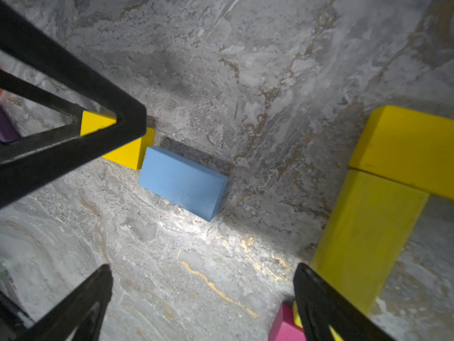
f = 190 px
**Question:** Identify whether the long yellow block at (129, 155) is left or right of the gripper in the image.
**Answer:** Left

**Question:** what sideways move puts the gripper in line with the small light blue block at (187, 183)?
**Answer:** Left: 0.012 m

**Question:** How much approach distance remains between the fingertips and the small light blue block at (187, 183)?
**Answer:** 0.046 m

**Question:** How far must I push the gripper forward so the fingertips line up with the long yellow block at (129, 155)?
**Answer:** 0.064 m

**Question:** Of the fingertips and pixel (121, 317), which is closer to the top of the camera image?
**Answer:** The fingertips

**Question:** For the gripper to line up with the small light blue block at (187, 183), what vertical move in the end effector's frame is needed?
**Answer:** Up: 0.022 m

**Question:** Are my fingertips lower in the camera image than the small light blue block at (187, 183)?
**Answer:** Yes

